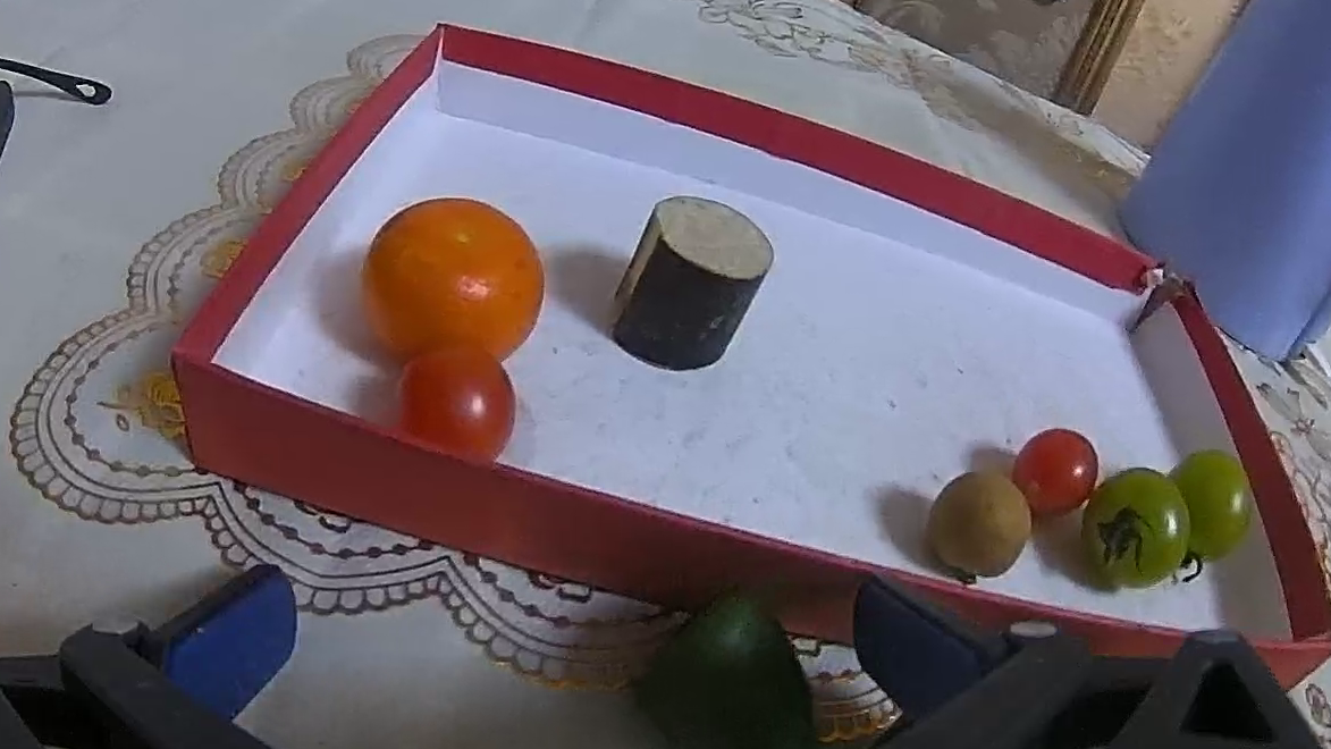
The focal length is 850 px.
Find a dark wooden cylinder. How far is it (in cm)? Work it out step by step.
Position in the image: (692, 297)
Endpoints: (655, 366), (725, 206)
Span in the image = √((725 - 655)² + (366 - 206)²) = 175 px
True span ≈ 4.6 cm
Distance from the camera = focal length × true span / span in the image = 850 × 4.6 / 175 = 22.3 cm
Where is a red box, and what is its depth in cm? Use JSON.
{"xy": [488, 530], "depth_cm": 15.9}
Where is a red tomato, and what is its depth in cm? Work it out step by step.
Position in the image: (456, 402)
Endpoints: (397, 390), (515, 413)
Span in the image = √((515 - 397)² + (413 - 390)²) = 120 px
True span ≈ 2.5 cm
Distance from the camera = focal length × true span / span in the image = 850 × 2.5 / 120 = 17.7 cm
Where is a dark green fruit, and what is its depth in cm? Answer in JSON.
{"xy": [732, 695], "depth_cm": 13.5}
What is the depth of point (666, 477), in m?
0.19
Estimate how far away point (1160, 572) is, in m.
0.19
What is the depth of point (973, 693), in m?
0.08
